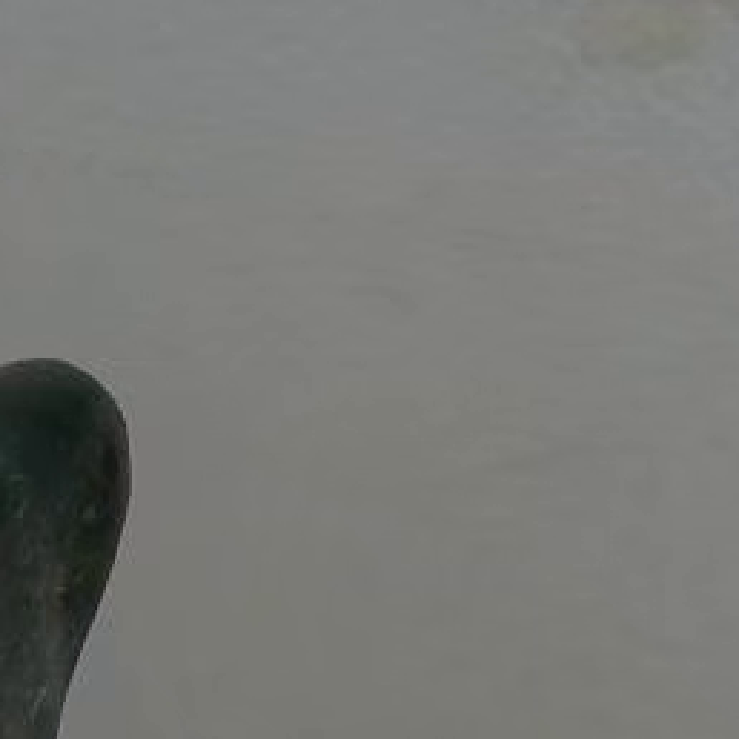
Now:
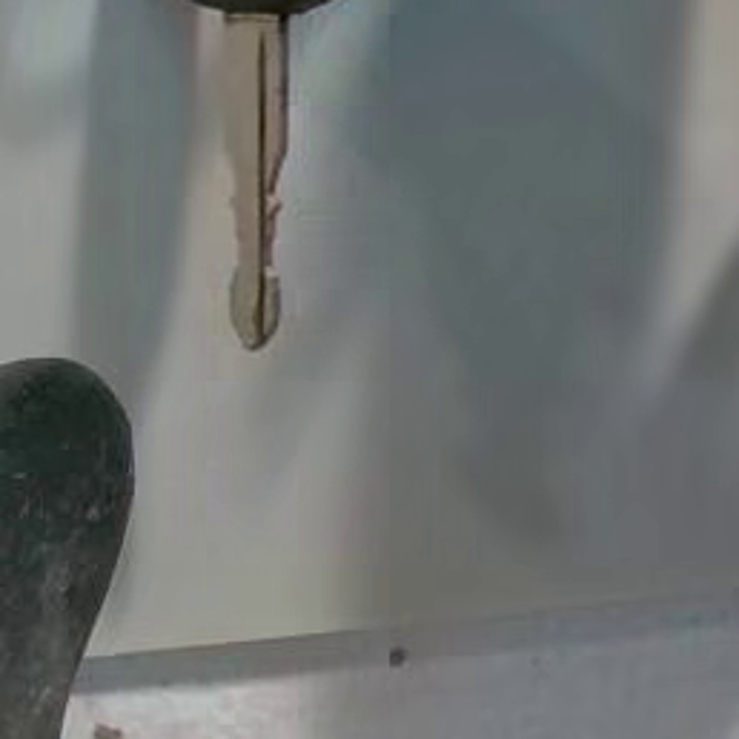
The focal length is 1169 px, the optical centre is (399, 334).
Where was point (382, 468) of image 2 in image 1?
out of view
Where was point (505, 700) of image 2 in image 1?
out of view
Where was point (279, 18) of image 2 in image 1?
out of view
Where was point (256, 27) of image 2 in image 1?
out of view
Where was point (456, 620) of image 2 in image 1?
out of view
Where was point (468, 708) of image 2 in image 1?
out of view
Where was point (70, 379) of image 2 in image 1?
on the gripper
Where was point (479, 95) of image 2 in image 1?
out of view
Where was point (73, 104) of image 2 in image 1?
out of view
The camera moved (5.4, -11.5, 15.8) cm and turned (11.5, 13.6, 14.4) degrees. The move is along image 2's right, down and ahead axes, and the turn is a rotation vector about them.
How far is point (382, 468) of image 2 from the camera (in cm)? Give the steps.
Same point in image 1: out of view, so can't triangulate
Depth ~ 18.7 cm
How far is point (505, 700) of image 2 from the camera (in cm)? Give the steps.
Same point in image 1: out of view, so can't triangulate
Depth ~ 21.3 cm
